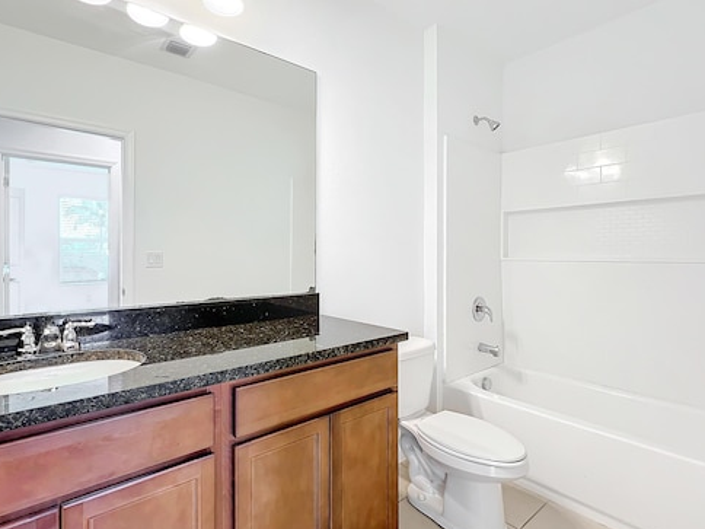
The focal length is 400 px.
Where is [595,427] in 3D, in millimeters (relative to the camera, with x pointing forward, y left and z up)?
(1906, -1086, -735)

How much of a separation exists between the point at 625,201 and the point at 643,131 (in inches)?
14.5

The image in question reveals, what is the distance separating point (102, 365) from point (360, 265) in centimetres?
124

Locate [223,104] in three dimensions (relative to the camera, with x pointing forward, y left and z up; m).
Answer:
(1.60, 0.53, 0.66)

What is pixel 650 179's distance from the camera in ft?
7.22

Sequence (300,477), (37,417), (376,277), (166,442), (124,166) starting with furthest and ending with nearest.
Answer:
(376,277) → (124,166) → (300,477) → (166,442) → (37,417)

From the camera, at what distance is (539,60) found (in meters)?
2.68

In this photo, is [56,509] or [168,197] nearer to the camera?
[56,509]

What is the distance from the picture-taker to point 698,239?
2126mm

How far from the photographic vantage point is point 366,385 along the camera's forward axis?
1.33 metres

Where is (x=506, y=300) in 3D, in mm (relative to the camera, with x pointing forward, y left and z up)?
(2818, -1034, -245)

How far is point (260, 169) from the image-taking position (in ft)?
5.59

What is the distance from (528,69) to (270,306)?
2.36 metres

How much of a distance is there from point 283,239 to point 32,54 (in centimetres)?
105

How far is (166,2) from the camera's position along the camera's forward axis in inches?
54.3

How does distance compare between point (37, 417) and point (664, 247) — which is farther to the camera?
point (664, 247)

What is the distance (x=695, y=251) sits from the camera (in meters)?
2.13

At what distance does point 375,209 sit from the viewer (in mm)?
2121

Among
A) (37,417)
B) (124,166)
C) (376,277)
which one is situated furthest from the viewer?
(376,277)

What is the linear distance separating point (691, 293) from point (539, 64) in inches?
63.9

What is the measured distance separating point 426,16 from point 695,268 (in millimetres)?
1929

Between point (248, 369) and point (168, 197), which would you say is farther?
point (168, 197)

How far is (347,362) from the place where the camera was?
126 centimetres
